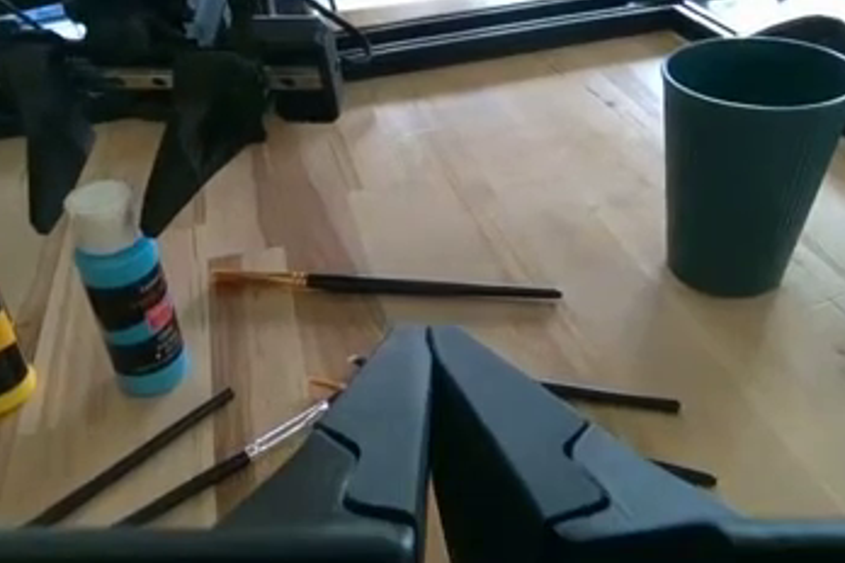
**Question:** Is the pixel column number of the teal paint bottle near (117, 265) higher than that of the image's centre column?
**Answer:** no

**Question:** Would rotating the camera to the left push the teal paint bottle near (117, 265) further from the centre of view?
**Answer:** no

